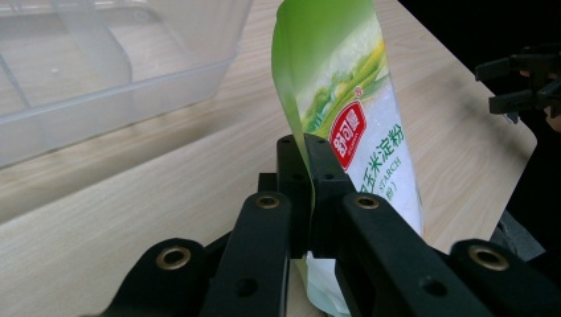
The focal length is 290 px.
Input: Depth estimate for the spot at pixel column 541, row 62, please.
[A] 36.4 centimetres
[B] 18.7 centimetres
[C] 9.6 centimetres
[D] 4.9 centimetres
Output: A
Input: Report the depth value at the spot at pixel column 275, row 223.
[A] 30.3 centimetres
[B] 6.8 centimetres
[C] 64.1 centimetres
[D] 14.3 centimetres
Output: B
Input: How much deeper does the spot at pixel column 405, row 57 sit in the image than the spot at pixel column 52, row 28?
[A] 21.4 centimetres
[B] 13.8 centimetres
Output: A
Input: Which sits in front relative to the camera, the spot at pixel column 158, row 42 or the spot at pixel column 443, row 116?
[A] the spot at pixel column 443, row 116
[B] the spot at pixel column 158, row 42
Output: B
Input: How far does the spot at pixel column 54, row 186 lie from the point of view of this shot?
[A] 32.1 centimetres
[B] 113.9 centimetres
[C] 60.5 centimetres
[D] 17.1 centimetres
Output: D
